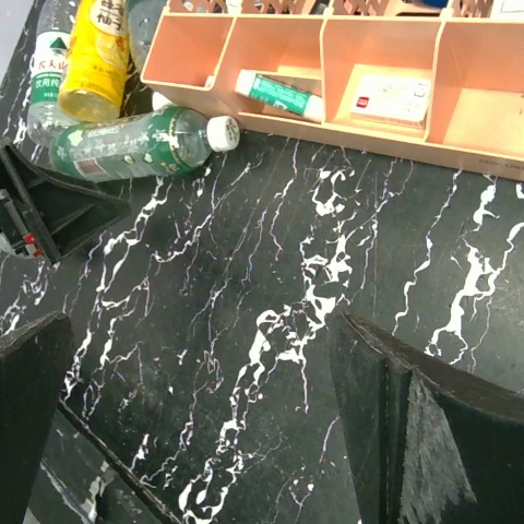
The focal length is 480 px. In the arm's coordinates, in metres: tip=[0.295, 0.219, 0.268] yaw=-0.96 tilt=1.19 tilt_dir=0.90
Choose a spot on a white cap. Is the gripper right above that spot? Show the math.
White cap: at (222, 124)
Where the gripper would land: (398, 349)
Offset right in the picture ≈ -0.120 m
Offset up in the picture ≈ 0.196 m
Picture right, in the arm's axes = (cos(yaw), sin(yaw)) = (cos(-0.96), sin(-0.96)) = (0.574, -0.819)
Picture up, in the arm's axes = (-sin(yaw), cos(yaw)) = (0.819, 0.574)
Move = offset right × picture right + offset up × picture up = -0.120 × (0.574, -0.819) + 0.196 × (0.819, 0.574) = (0.092, 0.211) m
Target = tip + move = (0.295, 0.219) + (0.092, 0.211) = (0.387, 0.430) m
Distance to move = √(0.092² + 0.211²) = 0.230 m
Lined up (within 0.02 m)? 0.230 ≥ 0.02, so no
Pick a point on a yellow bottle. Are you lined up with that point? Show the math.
Yellow bottle: at (90, 98)
Where the gripper would land: (398, 349)
Offset right in the picture ≈ -0.283 m
Offset up in the picture ≈ 0.274 m
Picture right, in the arm's axes = (cos(yaw), sin(yaw)) = (cos(-0.96), sin(-0.96)) = (0.574, -0.819)
Picture up, in the arm's axes = (-sin(yaw), cos(yaw)) = (0.819, 0.574)
Move = offset right × picture right + offset up × picture up = -0.283 × (0.574, -0.819) + 0.274 × (0.819, 0.574) = (0.062, 0.389) m
Target = tip + move = (0.295, 0.219) + (0.062, 0.389) = (0.357, 0.608) m
Distance to move = √(0.062² + 0.389²) = 0.394 m
Lined up (within 0.02 m)? 0.394 ≥ 0.02, so no
